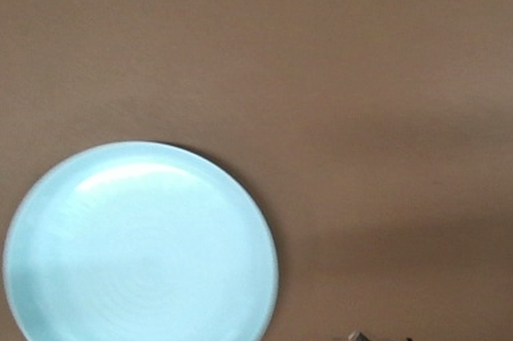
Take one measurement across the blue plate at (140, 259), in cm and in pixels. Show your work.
Physical span ≈ 18.5 cm
Edges: (12, 311), (263, 215)
Span in pixels = √((263 - 12)² + (311 - 215)²) = 269 px
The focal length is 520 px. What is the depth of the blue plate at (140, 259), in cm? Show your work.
Depth = focal length · physical span / span in pixels = 520 · 18.5 / 269 = 35.8 cm
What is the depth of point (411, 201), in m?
0.388
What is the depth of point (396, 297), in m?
0.396
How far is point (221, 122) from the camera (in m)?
0.368
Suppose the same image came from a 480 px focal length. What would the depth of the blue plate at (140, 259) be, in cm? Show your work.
Depth = focal length · physical span / span in pixels = 480 · 18.5 / 269 = 33.0 cm
